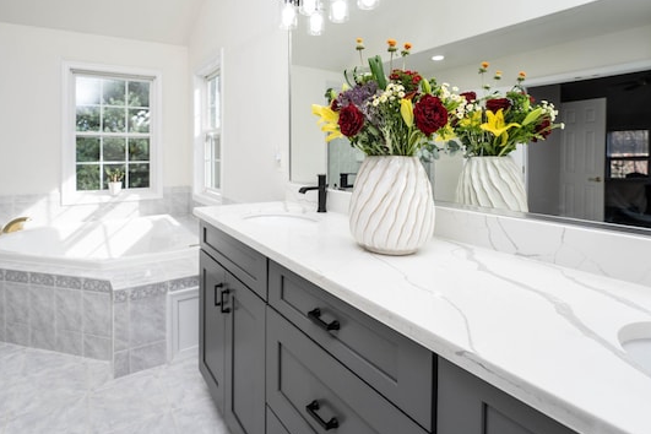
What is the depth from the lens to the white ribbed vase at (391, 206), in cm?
105.5
